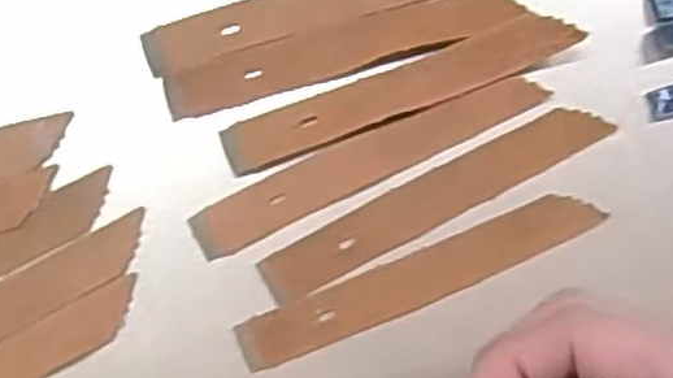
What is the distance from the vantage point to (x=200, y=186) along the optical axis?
11.48 inches

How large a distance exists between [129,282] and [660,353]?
161mm

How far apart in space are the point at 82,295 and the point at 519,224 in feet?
0.477

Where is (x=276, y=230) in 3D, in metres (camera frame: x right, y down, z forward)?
(-0.020, 0.014, 0.293)

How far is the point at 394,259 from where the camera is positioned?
0.978 ft

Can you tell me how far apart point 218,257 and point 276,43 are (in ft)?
0.241

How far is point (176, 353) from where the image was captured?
0.949 ft

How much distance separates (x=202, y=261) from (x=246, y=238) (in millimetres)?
16

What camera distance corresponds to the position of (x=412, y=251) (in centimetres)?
29.9

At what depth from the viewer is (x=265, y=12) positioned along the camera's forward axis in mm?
295

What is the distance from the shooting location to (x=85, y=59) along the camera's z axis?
11.43 inches

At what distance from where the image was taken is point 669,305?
0.301 m

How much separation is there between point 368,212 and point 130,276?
0.081m

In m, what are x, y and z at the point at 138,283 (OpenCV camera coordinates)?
(-0.065, 0.031, 0.289)

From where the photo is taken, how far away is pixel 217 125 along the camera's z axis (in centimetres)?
29.3

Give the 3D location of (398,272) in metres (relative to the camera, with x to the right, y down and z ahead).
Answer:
(0.020, 0.027, 0.299)

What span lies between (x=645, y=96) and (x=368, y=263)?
0.364ft

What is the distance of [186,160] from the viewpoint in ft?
0.957
